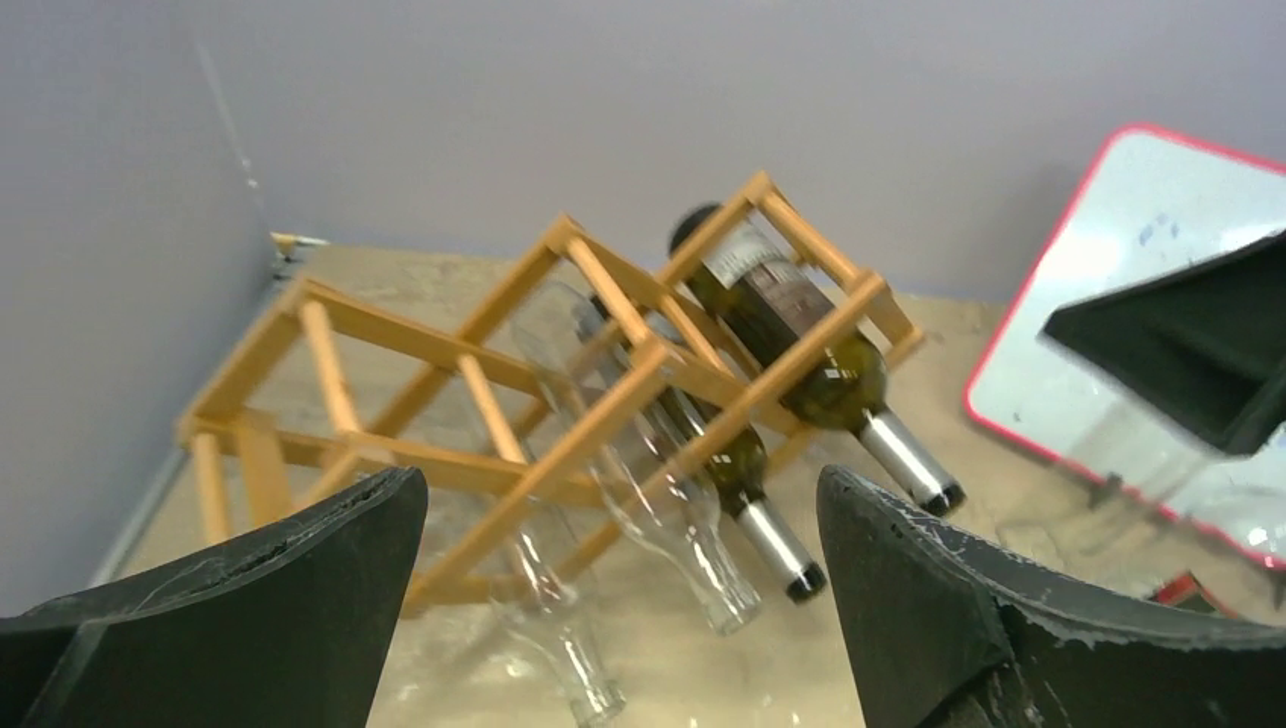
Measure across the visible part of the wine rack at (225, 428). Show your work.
True span ≈ 43.8 cm
Edge pixels: (197, 485), (905, 316)
Span in pixels = √((905 - 197)² + (485 - 316)²) = 728 px
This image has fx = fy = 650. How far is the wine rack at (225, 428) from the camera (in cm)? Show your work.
Distance = focal length × true span / span in pixels = 650 × 43.8 / 728 = 39.1 cm
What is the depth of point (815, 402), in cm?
43.6
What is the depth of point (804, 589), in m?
0.419
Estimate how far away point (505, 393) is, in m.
0.517
